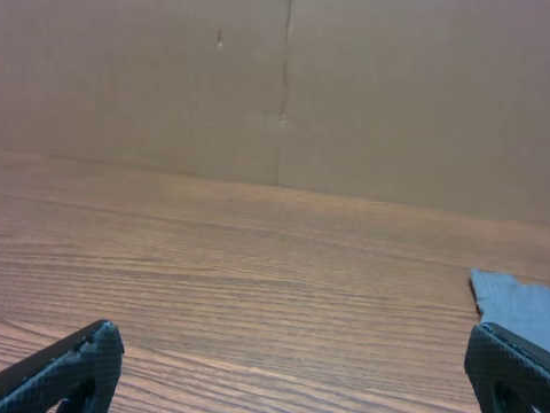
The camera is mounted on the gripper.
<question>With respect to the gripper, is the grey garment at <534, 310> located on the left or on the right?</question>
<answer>right</answer>
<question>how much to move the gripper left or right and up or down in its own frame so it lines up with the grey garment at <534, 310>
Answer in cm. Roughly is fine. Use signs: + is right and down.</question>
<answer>[25, 19]</answer>
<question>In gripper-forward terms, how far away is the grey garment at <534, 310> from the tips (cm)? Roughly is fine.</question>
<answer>24</answer>
